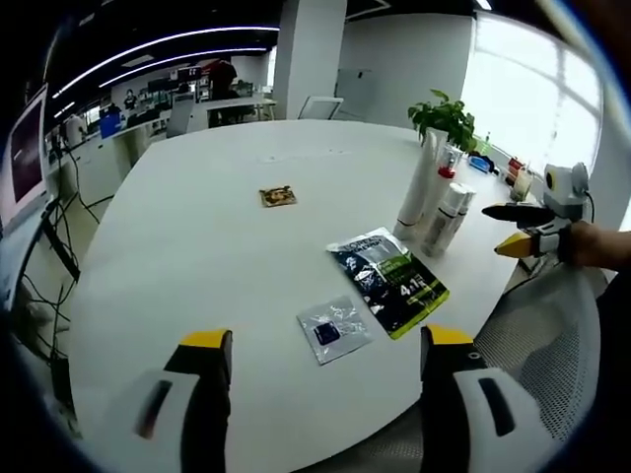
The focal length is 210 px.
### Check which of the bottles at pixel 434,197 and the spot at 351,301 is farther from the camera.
The farther one is the bottles at pixel 434,197.

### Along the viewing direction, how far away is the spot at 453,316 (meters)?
0.226 meters or so.

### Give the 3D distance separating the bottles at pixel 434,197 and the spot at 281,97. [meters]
About 2.939 meters apart.

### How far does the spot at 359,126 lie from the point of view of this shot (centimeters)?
Approximately 109.1 centimeters.

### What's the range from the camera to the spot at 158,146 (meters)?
Its depth is about 0.662 meters.

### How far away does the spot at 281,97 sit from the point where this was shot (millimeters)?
2430 millimeters or so.

